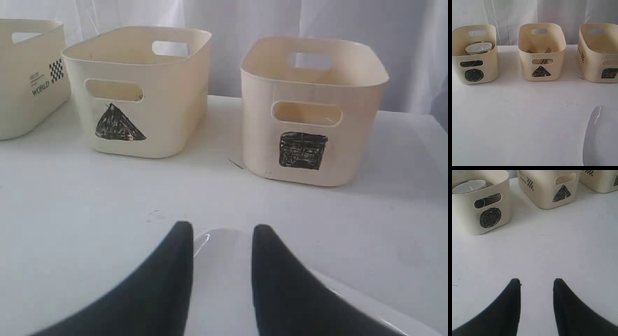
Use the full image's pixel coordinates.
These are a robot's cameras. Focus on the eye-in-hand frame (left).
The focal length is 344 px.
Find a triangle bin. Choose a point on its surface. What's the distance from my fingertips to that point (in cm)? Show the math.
Where the fingertips would meet: at (221, 244), depth: about 12.0 cm
Triangle bin: at (168, 105), depth: about 47.3 cm
Forward = object depth - fingertip depth = 47.3 - 12.0 = 35.3 cm
Right of the fingertips: about -7.5 cm
Down from the fingertips: about -9.8 cm
Distance = sqrt(forward^2 + right^2 + down^2) = sqrt(35.3^2 + (-7.5)^2 + (-9.8)^2) = 37.4 cm
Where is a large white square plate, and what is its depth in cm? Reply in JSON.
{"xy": [222, 280], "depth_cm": 33.2}
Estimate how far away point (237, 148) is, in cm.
55.5
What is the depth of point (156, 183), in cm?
47.1
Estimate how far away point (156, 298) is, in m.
0.072
